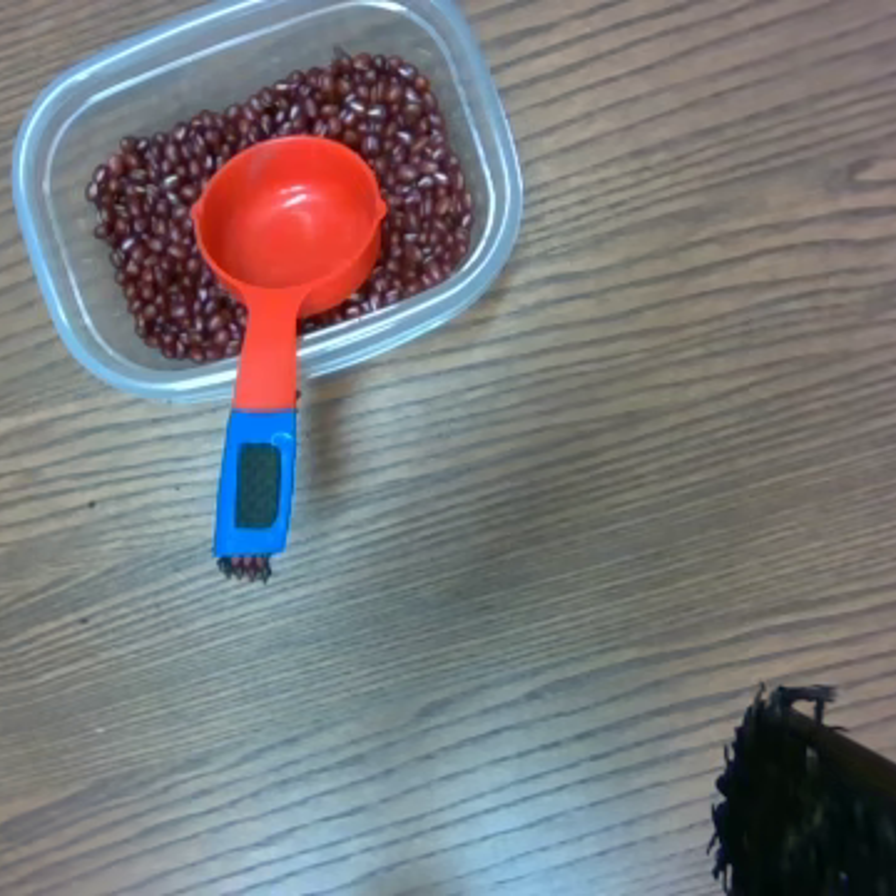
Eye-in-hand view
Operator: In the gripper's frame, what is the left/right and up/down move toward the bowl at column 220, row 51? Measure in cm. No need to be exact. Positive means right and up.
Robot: [-4, +8]
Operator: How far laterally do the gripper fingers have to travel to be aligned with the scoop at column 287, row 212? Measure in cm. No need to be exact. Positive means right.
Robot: -2
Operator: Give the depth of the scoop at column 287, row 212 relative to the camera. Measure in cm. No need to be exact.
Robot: 30
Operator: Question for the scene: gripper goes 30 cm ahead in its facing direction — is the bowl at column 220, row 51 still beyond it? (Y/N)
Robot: N
